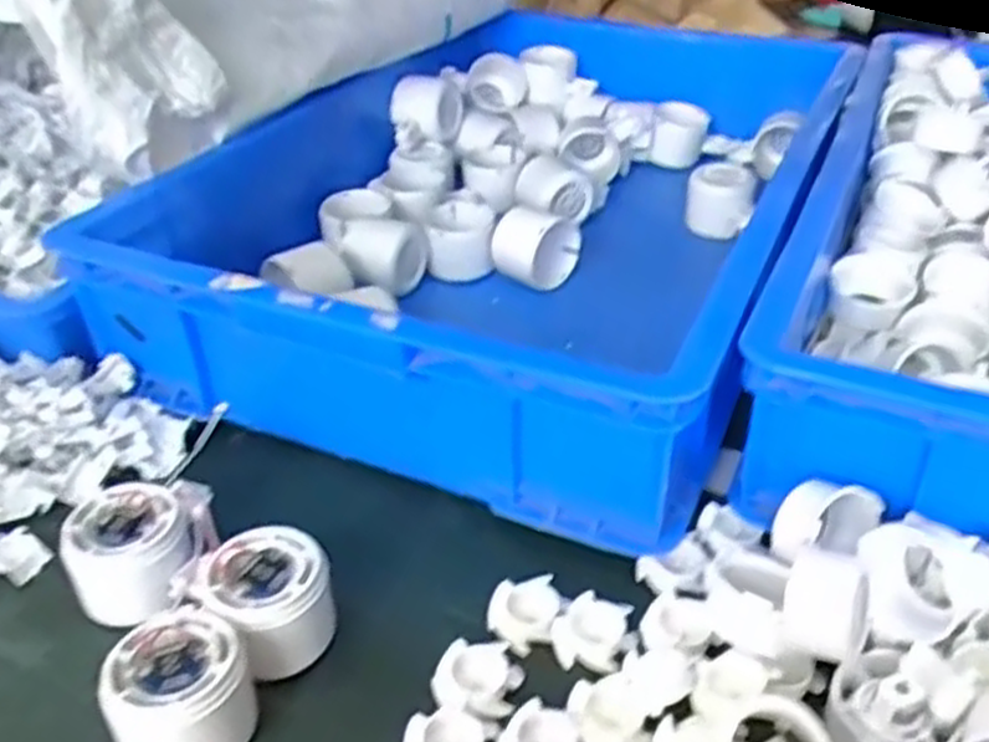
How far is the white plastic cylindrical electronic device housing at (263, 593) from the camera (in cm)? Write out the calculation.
Edge pixels: (230, 537), (321, 657)
Real size ≈ 7.5 cm
Size in pixels = √((321 - 230)² + (657 - 537)²) = 151 px
Focal length ≈ 920 px
Distance from the camera = focal length · real size / size in pixels = 920 · 7.5 / 151 = 45.7 cm
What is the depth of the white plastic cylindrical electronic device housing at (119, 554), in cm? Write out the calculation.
Edge pixels: (127, 483), (127, 628)
Real size ≈ 7.6 cm
Size in pixels = 628 - 483 = 145 px
Distance from the camera = focal length · real size / size in pixels = 920 · 7.6 / 145 = 48.2 cm
